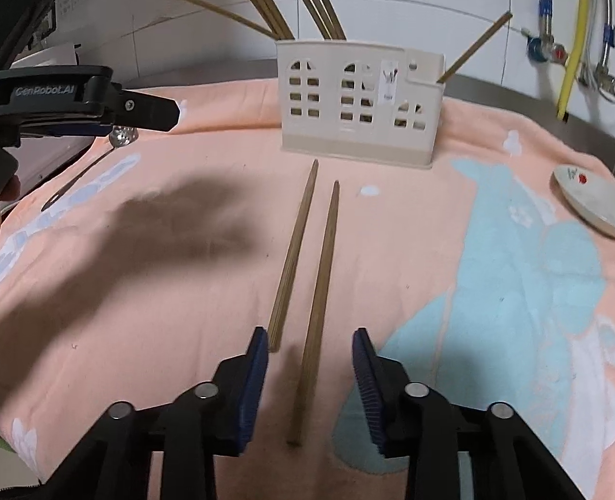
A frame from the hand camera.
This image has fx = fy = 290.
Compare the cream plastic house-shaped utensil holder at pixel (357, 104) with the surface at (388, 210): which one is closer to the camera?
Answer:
The surface at (388, 210) is nearer.
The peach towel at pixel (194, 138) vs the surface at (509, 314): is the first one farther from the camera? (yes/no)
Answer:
yes
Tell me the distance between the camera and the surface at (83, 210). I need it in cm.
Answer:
Looks like 27.6 cm.
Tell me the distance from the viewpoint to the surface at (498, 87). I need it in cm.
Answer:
The camera is 33.4 cm from the surface at (498, 87).
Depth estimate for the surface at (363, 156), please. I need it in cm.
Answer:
Around 33.3 cm.
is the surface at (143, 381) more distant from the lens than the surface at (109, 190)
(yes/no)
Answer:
no
